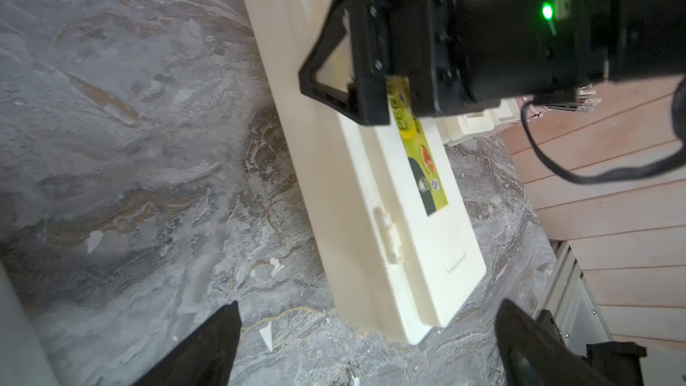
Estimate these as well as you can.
is the yellow-green label at (x=428, y=182) more right than the gripper fingers
Write 1 for yes and 0 for no.
1
Tell me the along-axis distance from the gripper's tips to the yellow-green label at (x=428, y=182).
Roughly 88 mm
